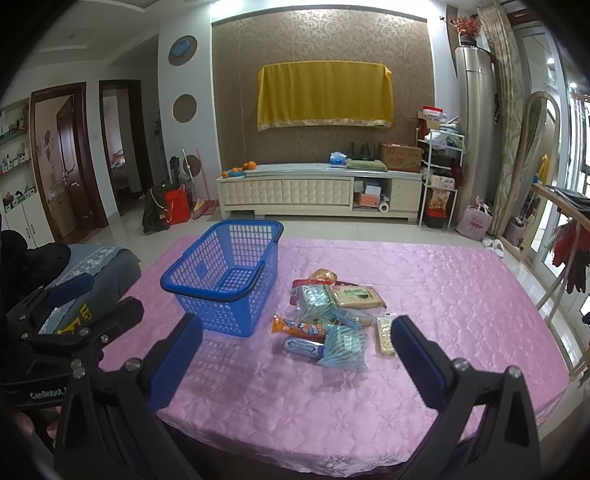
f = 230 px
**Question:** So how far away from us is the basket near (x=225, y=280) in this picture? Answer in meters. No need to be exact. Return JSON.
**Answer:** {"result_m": 0.5}

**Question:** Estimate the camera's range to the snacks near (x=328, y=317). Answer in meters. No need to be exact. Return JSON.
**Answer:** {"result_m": 0.4}

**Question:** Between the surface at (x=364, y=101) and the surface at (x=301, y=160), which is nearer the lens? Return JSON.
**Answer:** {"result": "surface at (x=364, y=101)"}

